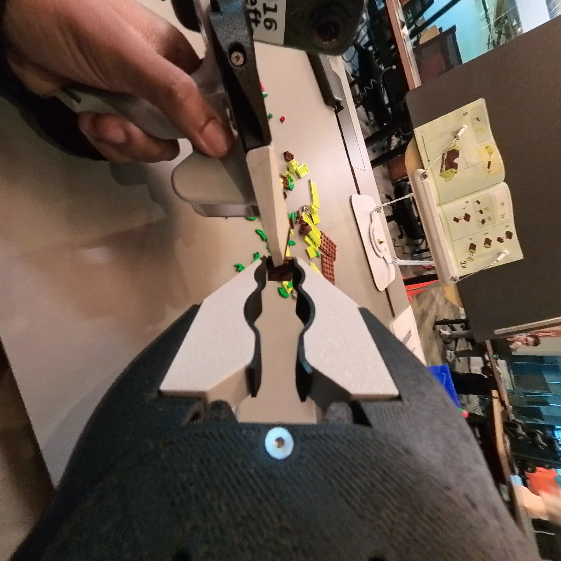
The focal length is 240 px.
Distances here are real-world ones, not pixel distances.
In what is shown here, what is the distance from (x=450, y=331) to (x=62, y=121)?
219.58 inches

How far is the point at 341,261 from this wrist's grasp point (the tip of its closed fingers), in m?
0.290

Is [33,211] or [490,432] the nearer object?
[33,211]

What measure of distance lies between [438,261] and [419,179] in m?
0.152

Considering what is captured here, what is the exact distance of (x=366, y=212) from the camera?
559mm

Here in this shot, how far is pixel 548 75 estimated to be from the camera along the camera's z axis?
347mm

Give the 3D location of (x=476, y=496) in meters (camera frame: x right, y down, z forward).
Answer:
(0.038, 0.042, 0.046)

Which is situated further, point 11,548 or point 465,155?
point 465,155

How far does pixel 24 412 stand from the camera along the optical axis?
12.3cm

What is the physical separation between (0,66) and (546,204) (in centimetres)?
62.1

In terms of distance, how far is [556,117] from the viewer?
355mm

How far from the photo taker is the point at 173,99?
0.111 meters

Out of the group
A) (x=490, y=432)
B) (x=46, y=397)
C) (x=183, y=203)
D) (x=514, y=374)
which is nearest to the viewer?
(x=46, y=397)

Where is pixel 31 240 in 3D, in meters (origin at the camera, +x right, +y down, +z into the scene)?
(-0.142, -0.023, 0.134)

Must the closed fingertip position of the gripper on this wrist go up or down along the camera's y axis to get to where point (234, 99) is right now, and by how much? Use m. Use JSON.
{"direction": "up", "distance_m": 0.072}

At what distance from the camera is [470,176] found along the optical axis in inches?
15.39

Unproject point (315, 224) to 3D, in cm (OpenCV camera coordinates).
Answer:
(5.6, -8.9, 37.8)

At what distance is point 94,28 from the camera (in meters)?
0.101

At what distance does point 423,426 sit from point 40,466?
184mm

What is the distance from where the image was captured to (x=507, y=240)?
1.322ft

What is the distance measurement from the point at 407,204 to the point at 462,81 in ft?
5.780

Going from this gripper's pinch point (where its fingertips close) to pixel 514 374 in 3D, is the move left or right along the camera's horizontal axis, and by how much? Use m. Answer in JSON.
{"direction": "right", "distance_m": 4.805}

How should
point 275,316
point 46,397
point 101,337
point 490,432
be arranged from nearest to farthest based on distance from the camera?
point 46,397, point 101,337, point 275,316, point 490,432

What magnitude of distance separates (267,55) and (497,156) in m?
0.401

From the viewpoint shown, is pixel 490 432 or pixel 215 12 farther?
pixel 490 432

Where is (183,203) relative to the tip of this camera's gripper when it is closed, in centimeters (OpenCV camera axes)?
(-8.6, -5.5, 5.8)

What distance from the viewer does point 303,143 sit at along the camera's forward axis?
40.1 centimetres
